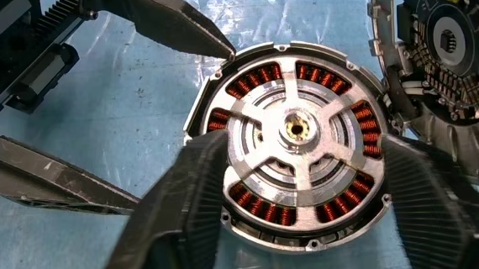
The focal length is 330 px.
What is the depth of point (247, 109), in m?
0.14
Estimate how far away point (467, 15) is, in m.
0.09
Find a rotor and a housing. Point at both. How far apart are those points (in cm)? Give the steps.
Rotor: pixel (293, 129), depth ≈ 14.3 cm
Housing: pixel (295, 159), depth ≈ 13.7 cm
Offset in the image plane ≈ 1.2 cm
Depth offset = 14.3 - 13.7 = 0.6 cm
Distance = sqrt(offset in the image plane^2 + depth offset^2) = sqrt(1.2^2 + 0.6^2) = 1.3 cm
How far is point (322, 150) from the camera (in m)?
0.14
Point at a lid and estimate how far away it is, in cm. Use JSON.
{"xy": [457, 42], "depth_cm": 10.1}
